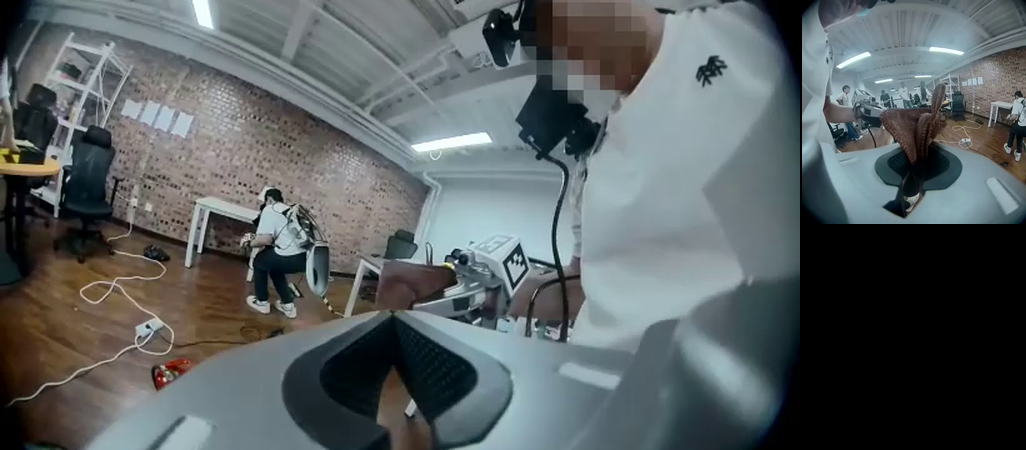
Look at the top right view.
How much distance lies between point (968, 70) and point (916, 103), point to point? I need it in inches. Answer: 94.6 in
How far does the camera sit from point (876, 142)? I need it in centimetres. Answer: 146.5 cm
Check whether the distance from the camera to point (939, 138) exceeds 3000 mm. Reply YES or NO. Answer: NO
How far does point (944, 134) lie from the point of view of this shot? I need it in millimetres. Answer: 1410 mm
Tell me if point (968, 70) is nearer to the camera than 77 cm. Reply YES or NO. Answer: NO
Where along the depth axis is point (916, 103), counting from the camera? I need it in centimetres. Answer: 189.7 cm
